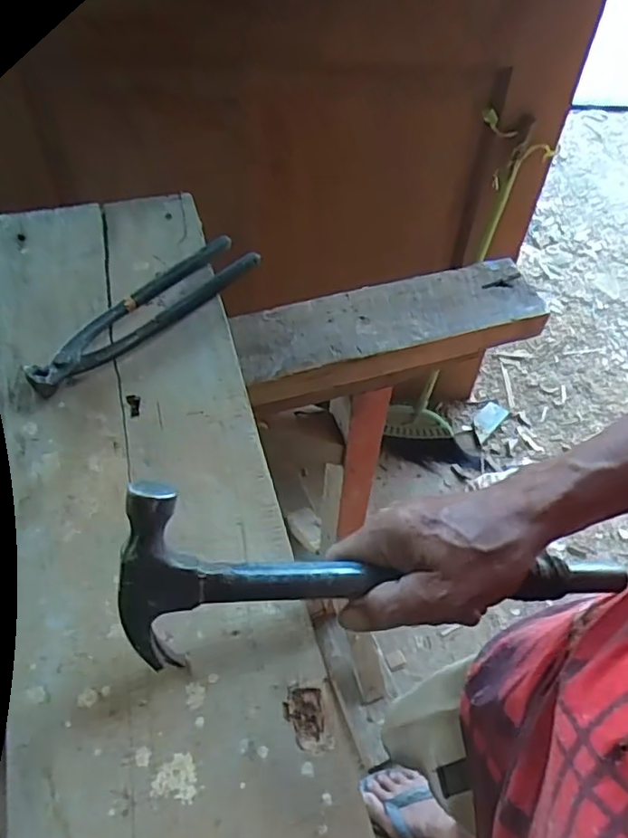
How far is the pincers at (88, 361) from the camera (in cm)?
50.1
